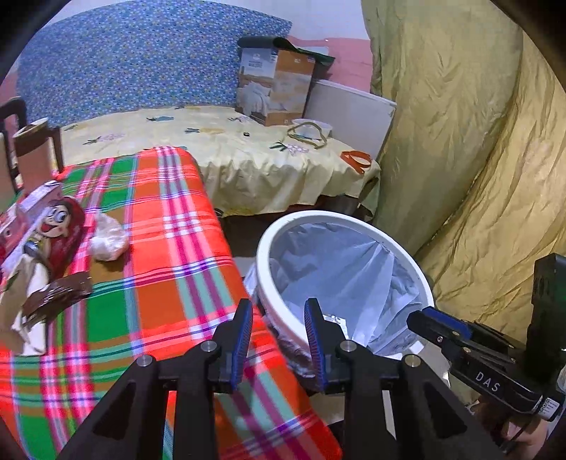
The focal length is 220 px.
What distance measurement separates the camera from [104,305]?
0.450 feet

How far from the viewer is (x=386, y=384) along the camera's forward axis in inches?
2.43

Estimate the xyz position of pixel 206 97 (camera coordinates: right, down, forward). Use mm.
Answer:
(-499, -1013, 1147)

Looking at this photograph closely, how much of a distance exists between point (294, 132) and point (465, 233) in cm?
97.9

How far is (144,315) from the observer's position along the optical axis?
14.7 cm

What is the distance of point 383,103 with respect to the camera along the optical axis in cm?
82.9

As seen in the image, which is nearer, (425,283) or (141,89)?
(425,283)

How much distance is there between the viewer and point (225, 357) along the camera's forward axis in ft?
0.241

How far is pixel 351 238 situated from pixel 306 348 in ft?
0.718

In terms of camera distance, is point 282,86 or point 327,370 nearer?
point 327,370

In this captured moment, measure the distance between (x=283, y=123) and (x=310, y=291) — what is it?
1178 millimetres

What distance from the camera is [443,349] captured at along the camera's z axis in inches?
4.33

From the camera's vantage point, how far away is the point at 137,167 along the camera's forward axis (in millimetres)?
311

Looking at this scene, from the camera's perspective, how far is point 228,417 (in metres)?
0.110

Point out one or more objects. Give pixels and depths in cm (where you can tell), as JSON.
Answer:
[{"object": "yellow curtain", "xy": [460, 148]}, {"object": "plaid cloth", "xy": [149, 269], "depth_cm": 17.9}]

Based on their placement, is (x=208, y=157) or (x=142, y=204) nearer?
(x=142, y=204)

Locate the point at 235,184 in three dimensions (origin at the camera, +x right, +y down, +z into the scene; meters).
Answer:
(-0.134, -0.191, 0.621)

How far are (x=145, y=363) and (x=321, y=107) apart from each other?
1.471 m
